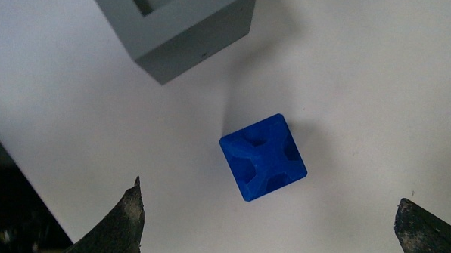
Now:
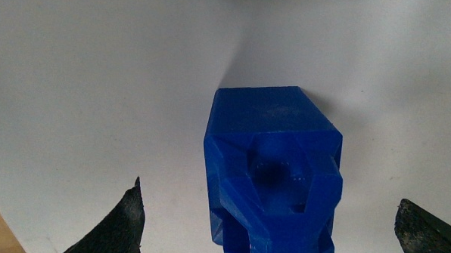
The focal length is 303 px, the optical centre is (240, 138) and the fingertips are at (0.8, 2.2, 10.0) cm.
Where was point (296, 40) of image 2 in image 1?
[253, 97]
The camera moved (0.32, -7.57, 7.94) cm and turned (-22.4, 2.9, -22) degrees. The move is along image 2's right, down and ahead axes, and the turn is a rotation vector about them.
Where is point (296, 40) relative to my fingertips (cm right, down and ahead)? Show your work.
Same point in image 1: (253, 97)
Lens distortion: small
With the camera's turn undone = (253, 97) rotated by (22.4, -2.9, 22) degrees = (280, -28)
Parallax in y = -28 - 40 = -68 px
Pixels from centre = -28 - 138 = -166 px
Depth = (focal length · move down - pixels from centre · move ahead) / parallax = (303 · (-7.57) - (-166) · 7.94) / (-68) = (-2293.71 - (-1318.04)) / (-68) = -975.67 / (-68) = 14.3 cm
Right of the camera = (x - centre x) · depth / focal length = (296 - 240) · 14.3 / 303 = 2.6 cm
Down from the camera = (y - centre y) · depth / focal length = (40 - 138) · 14.3 / 303 = -4.6 cm
Offset = (right, down, depth) - fingertips = (2.6, -4.6, 14.3) - (0.8, 2.2, 10.0) = (1.8, -6.8, 4.3) cm
Between the fingers? no
